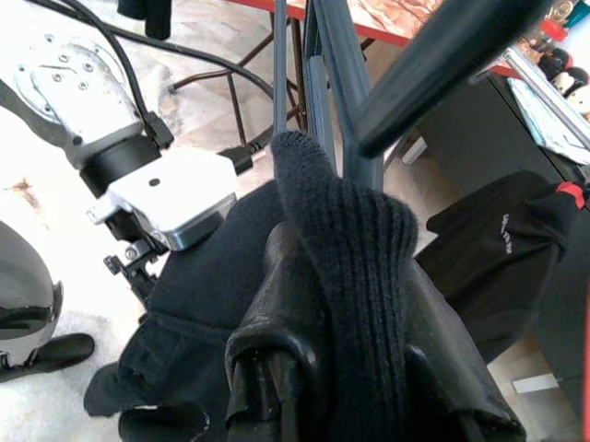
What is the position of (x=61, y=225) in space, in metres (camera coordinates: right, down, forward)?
(-0.569, 0.020, 0.900)

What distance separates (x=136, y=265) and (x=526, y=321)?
1.591ft

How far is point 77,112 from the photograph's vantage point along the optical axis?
0.719 feet

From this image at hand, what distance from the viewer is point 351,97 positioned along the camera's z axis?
7.4cm

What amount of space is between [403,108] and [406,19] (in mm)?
768

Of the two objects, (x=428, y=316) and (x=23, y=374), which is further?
(x=23, y=374)

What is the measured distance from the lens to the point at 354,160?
7.0cm

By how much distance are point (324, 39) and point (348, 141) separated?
0.032 m

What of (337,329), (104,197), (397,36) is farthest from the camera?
(397,36)

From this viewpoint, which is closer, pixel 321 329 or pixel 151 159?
pixel 321 329

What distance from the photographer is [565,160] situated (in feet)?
3.105

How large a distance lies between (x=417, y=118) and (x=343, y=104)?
0.015 m

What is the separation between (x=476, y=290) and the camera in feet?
1.985

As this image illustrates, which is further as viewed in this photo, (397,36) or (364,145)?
(397,36)

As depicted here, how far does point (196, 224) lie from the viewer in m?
0.182

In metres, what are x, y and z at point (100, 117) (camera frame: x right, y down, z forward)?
(-0.118, -0.060, 0.224)

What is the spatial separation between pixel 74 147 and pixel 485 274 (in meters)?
0.598

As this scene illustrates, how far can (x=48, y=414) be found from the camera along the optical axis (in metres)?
0.729

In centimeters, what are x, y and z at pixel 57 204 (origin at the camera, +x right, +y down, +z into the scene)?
(-59.1, -3.0, 92.0)

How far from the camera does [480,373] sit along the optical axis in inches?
2.39

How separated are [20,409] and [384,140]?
3.071 feet

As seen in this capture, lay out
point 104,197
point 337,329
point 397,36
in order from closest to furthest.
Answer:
point 337,329 < point 104,197 < point 397,36

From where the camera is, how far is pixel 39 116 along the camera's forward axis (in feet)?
0.712
